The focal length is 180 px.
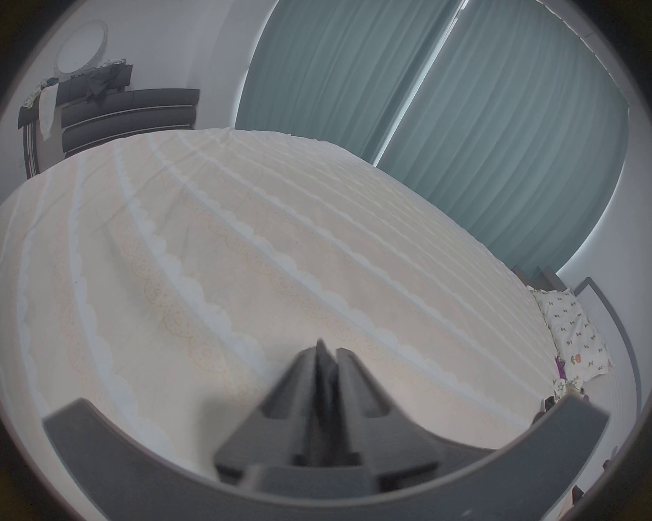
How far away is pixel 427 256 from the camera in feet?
0.98

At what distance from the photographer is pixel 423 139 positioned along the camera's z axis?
0.94m

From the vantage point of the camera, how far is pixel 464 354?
0.16m

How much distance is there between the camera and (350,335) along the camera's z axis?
0.431 feet

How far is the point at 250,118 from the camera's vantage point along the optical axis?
1403 mm

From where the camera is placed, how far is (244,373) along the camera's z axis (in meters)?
0.09

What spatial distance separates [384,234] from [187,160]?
1.181ft

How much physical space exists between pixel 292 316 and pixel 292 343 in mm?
20

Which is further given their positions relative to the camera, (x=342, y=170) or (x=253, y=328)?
(x=342, y=170)

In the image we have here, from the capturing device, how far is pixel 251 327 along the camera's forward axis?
0.351ft

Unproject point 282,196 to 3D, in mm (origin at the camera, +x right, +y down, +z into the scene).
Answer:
(-63, -92, 244)

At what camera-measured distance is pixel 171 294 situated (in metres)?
0.10

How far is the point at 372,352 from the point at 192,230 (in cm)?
19.1

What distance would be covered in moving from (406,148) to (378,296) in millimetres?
1272

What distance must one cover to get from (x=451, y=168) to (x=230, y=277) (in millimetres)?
1384

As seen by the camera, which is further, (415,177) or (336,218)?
(415,177)

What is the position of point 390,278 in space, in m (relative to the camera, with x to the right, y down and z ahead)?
(0.078, 0.022, 0.204)

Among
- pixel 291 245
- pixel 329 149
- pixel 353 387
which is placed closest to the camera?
pixel 353 387

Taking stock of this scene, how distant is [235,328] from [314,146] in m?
0.77

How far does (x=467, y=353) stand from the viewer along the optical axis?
0.532 ft

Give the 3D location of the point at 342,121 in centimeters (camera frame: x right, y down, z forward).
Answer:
(12.3, -103.7, 110.5)

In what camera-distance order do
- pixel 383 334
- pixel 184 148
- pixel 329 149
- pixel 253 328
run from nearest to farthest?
1. pixel 253 328
2. pixel 383 334
3. pixel 184 148
4. pixel 329 149

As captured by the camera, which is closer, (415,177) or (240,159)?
(240,159)
